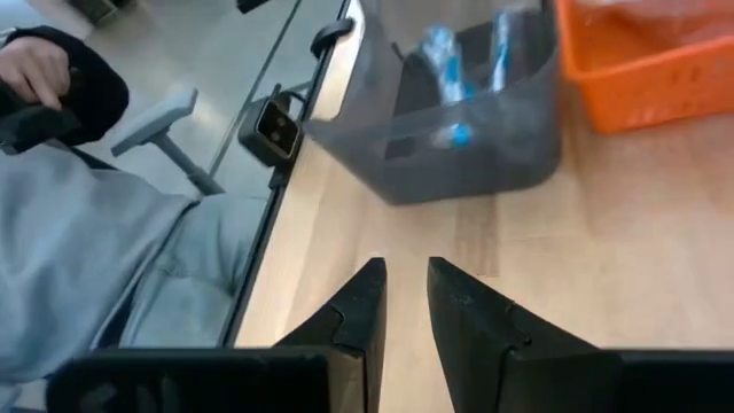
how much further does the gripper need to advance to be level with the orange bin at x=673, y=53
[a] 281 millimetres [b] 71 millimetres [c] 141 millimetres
b
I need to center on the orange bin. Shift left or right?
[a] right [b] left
a
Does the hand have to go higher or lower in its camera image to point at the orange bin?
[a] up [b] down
a
